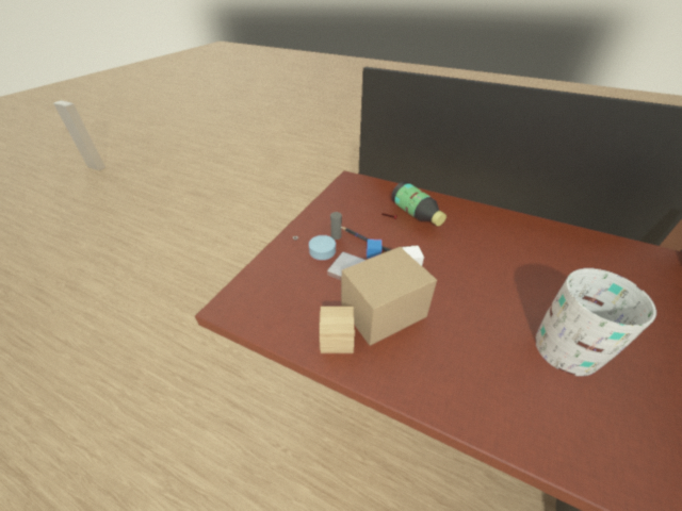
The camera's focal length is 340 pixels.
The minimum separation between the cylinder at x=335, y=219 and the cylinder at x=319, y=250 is 2.0 cm.
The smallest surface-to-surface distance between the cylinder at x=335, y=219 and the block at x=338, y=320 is 23.4 cm.
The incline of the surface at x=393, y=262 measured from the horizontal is 0°.
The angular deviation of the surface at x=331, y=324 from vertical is 90°.
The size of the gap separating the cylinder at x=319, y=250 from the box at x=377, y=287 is 12.4 cm.
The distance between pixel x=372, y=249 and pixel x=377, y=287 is 18.2 cm.
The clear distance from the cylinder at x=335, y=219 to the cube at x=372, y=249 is 6.9 cm.
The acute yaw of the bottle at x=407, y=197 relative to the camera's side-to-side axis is 57°.
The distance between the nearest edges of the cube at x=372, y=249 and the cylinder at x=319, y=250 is 6.7 cm.
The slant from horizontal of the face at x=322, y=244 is 0°.
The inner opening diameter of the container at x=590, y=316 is 10.0 cm.
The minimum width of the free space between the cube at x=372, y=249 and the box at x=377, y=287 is 7.1 cm.
